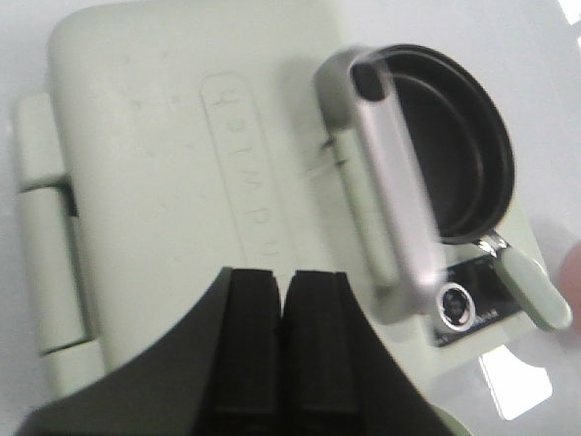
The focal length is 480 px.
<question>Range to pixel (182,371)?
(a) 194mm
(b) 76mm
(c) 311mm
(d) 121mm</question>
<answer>b</answer>
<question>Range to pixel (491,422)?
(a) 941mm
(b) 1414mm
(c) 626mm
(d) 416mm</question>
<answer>d</answer>
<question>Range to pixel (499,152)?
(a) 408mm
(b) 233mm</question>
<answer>a</answer>
